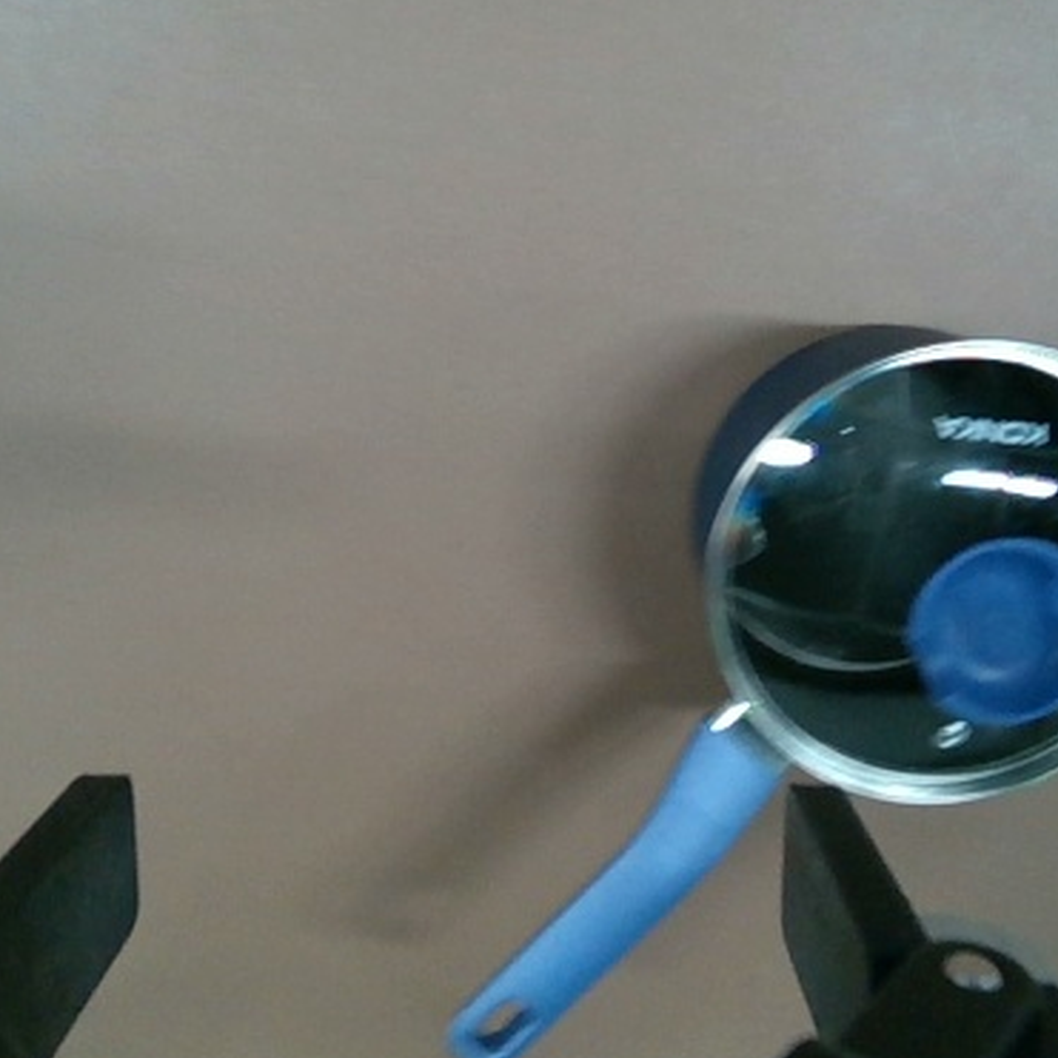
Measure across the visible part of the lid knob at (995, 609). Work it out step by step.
Physical size ≈ 5.7 cm
Edges: (967, 549), (1046, 716)
Apparent size = sqrt((1046 - 967)^2 + (716 - 549)^2) = 185 px
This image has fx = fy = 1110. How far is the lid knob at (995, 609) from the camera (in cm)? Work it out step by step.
Depth = focal length * physical size / apparent size = 1110 * 5.7 / 185 = 34.2 cm
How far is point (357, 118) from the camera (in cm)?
43.1
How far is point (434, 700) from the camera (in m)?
0.49
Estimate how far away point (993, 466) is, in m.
0.39
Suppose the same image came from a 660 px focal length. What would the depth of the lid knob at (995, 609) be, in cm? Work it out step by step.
Depth = focal length * physical size / apparent size = 660 * 5.7 / 185 = 20.3 cm
